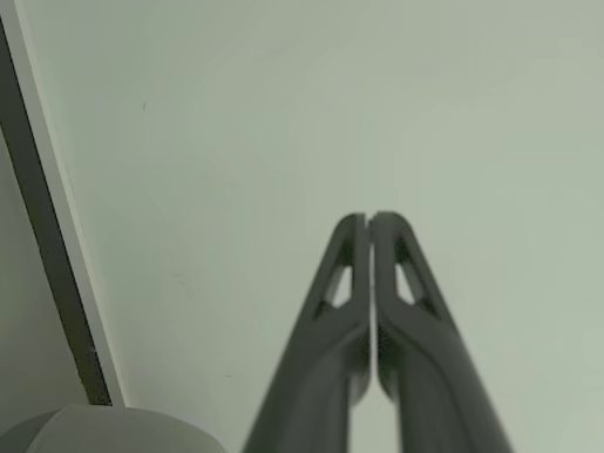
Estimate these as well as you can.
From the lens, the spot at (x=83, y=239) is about 35 inches away.
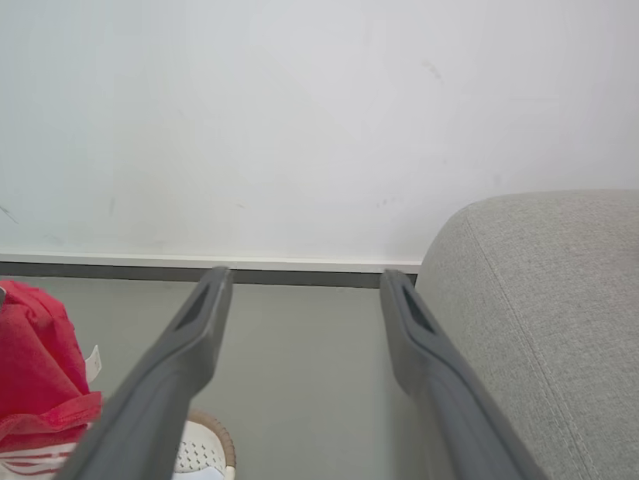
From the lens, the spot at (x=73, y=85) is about 26 inches away.
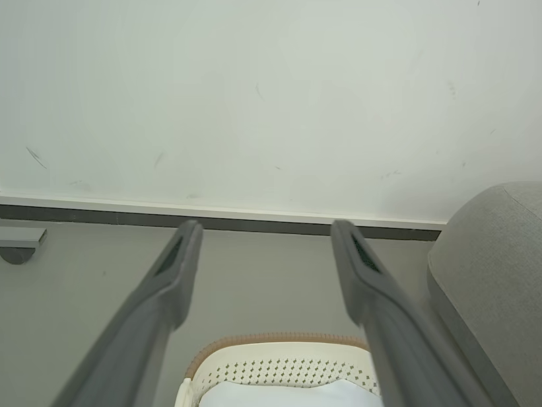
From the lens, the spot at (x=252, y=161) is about 30 inches away.
